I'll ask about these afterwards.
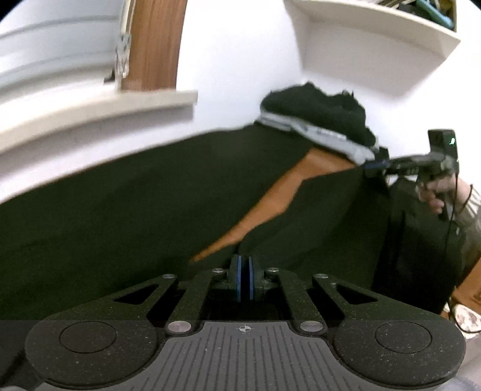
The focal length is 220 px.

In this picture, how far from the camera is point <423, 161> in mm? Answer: ~309 millimeters
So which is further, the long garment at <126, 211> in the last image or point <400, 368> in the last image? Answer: the long garment at <126, 211> in the last image
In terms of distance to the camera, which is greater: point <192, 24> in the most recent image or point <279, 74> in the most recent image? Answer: point <279, 74> in the most recent image
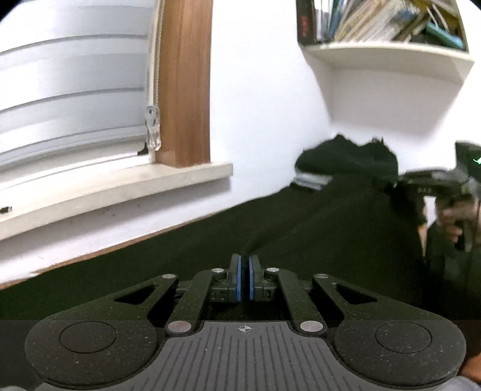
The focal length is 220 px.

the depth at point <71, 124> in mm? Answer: ~295 millimeters
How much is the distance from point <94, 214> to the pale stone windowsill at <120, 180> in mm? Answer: ~72 millimeters
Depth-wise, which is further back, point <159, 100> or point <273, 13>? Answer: point <273, 13>
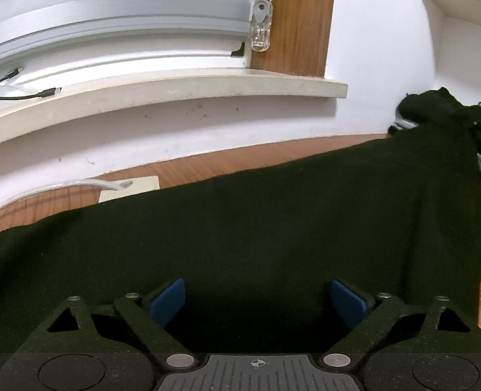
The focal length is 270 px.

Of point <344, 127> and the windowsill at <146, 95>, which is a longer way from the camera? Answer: point <344, 127>
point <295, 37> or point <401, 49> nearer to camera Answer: point <295, 37>
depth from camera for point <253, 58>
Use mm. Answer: ~419 millimeters
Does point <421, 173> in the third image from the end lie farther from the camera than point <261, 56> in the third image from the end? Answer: no
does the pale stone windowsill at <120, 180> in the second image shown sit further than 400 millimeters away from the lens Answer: no
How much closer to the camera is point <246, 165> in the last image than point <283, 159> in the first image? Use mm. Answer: 92 millimeters
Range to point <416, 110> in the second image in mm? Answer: ~577 millimeters
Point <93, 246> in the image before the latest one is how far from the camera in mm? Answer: ~317 millimeters
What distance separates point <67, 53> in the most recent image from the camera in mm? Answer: ~268 millimeters
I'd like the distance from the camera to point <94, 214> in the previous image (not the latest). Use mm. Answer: ~312 millimeters
